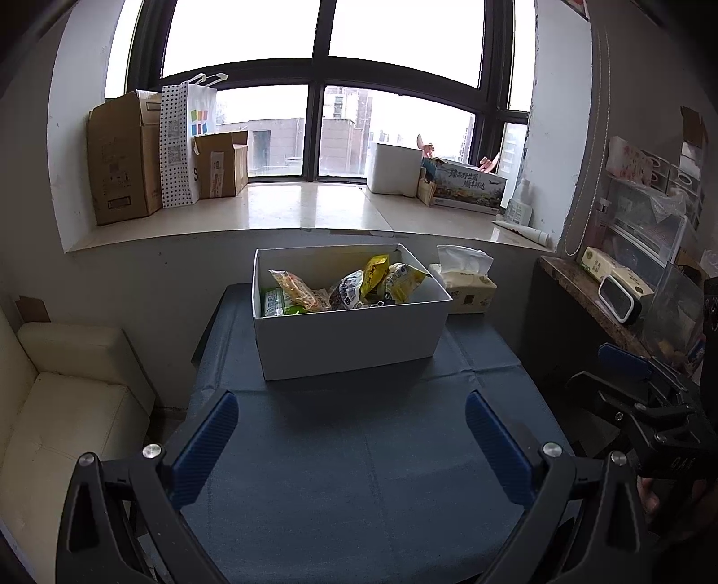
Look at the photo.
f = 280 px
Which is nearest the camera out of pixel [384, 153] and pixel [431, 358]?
Pixel [431, 358].
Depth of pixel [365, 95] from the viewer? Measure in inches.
33 inches.
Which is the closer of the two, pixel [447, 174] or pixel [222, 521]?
Pixel [222, 521].
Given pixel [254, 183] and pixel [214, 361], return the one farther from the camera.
Pixel [254, 183].
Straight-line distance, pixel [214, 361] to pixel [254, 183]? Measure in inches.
31 inches.
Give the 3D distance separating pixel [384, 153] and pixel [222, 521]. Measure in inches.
39 inches.
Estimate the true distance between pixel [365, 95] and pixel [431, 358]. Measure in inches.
39 inches.
